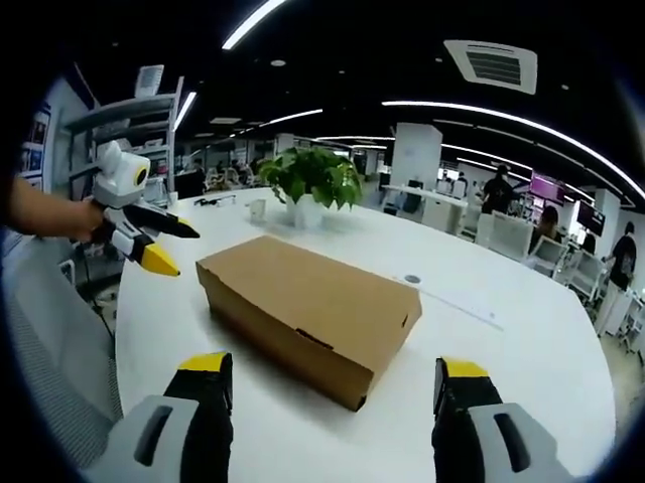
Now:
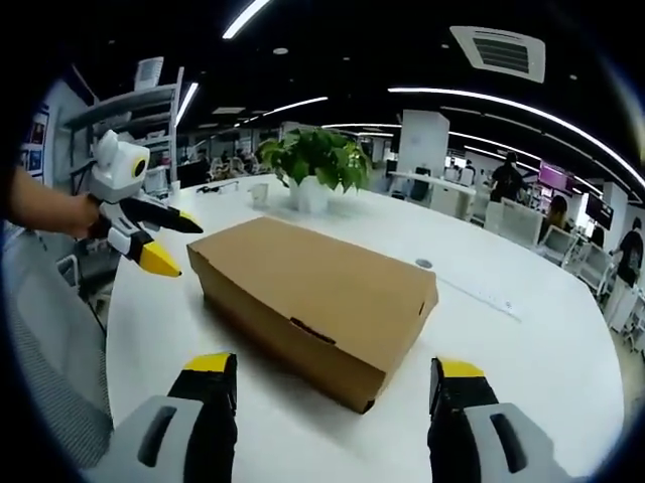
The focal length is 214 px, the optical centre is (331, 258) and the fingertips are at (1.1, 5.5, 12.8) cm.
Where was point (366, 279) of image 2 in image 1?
[357, 295]
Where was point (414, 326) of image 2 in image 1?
[399, 335]
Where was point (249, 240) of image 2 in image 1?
[253, 259]
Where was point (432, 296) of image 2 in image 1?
[416, 309]
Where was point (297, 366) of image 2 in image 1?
[297, 368]
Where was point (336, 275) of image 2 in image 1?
[332, 291]
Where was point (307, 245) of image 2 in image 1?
[306, 264]
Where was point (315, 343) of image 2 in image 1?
[315, 348]
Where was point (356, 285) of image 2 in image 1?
[349, 300]
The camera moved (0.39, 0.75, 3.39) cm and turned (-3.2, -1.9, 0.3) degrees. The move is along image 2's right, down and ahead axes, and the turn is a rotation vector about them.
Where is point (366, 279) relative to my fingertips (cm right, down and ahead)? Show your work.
Match in image 1: (357, 295)
Lens distortion: small
Without the rotation = (357, 295) rotated by (3.2, 1.9, -0.3) degrees = (364, 283)
Parallax in y = 283 - 279 = 4 px, too small to triangulate
Depth ≈ 20.8 cm
Right of the camera = (x - centre x) * depth / focal length = (366 - 331) * 20.8 / 214 = 3.4 cm
Down from the camera = (y - centre y) * depth / focal length = (279 - 258) * 20.8 / 214 = 2.0 cm
Offset = (right, down, depth) - fingertips = (3.4, 2.0, 20.8) - (1.1, 5.5, 12.8) = (2.3, -3.5, 8.0) cm
Would the fingertips close on that exact spot? no
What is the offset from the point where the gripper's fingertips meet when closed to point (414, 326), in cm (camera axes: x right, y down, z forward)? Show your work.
Match in image 1: (399, 335)
Lens distortion: small
Without the rotation = (399, 335) rotated by (3.2, 1.9, -0.3) degrees = (406, 322)
Parallax in x = 406 - 414 = -8 px, too small to triangulate
Depth ≈ 15.5 cm
Right of the camera ≈ 6.6 cm
Down from the camera ≈ 5.4 cm
Offset = (right, down, depth) - fingertips = (6.6, 5.4, 15.5) - (1.1, 5.5, 12.8) = (5.5, -0.1, 2.7) cm
Would the fingertips close on that exact spot? no
